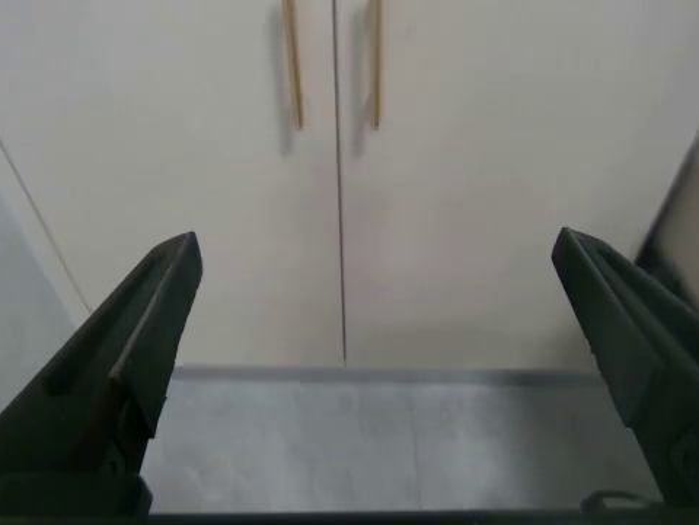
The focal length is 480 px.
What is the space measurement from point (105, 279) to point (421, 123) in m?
0.447

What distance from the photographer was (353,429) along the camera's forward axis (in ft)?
2.598

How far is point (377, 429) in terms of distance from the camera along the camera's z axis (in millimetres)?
790

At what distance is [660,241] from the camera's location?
56.4cm

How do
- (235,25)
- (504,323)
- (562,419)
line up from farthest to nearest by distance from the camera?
(562,419) > (504,323) > (235,25)

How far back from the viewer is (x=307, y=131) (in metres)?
0.483

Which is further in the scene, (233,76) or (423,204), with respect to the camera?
(423,204)

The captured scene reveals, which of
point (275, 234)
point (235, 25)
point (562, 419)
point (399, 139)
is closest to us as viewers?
point (235, 25)

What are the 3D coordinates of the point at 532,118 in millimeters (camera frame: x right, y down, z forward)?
(178, -140, 469)

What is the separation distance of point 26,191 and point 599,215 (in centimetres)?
64.8

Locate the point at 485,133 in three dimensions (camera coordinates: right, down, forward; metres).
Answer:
(0.136, -0.129, 0.481)

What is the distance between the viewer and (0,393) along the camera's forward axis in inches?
21.69

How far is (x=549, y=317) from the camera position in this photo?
653 millimetres

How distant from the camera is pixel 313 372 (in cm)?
84.8

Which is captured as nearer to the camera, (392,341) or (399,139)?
(399,139)

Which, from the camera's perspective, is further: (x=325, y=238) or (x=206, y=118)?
(x=325, y=238)

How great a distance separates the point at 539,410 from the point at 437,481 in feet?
0.723

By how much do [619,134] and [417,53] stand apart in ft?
0.728

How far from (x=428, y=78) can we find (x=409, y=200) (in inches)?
5.38

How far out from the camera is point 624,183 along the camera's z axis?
513 mm

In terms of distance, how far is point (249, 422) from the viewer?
806mm

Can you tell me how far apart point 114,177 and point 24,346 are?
0.830 feet

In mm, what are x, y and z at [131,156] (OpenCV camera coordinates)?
(-231, -112, 505)
